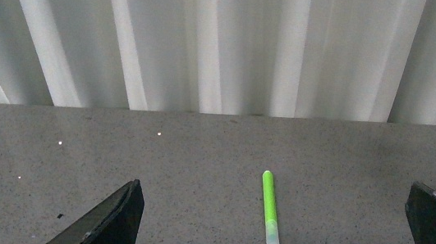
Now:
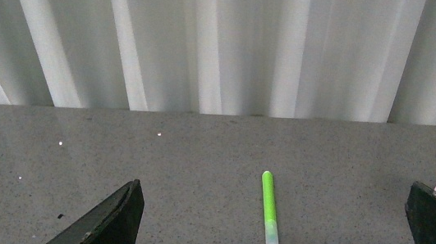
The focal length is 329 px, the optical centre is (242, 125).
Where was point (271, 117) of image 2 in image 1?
[271, 116]
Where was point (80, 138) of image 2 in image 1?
[79, 138]
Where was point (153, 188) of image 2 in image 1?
[153, 188]
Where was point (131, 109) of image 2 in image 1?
[131, 108]
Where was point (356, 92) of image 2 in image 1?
[357, 91]
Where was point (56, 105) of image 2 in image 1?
[55, 104]
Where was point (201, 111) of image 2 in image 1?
[201, 111]
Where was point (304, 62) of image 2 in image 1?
[304, 62]
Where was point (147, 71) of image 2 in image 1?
[147, 71]
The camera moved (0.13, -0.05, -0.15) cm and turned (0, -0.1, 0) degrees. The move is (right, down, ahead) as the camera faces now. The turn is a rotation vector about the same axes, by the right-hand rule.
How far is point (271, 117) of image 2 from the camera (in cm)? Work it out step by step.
Match in image 1: (271, 116)
Lens distortion: small
Without the rotation = (271, 116) rotated by (0, 0.1, 0) degrees = (272, 116)
Disparity in x = 272 - 271 = 1 px, too small to triangulate
Estimated depth ~ 67.8 cm
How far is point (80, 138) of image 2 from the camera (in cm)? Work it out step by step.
Match in image 1: (79, 138)
Lens distortion: small
Without the rotation = (79, 138) rotated by (0, 0.1, 0) degrees = (80, 138)
Disparity in x = 80 - 80 = 0 px, too small to triangulate
Estimated depth ~ 58.5 cm
